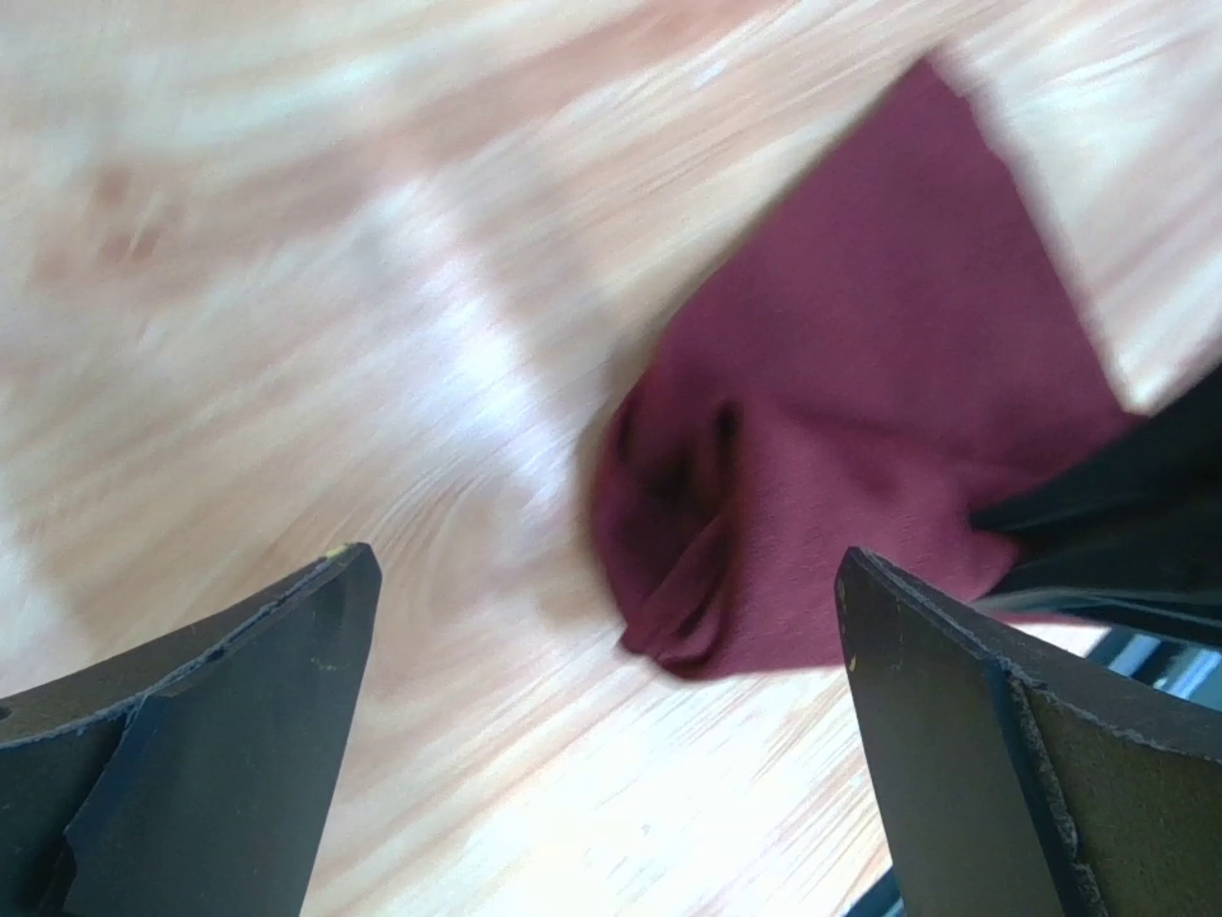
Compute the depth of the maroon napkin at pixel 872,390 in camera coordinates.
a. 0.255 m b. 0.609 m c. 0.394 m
a.
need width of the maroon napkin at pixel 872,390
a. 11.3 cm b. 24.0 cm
a.
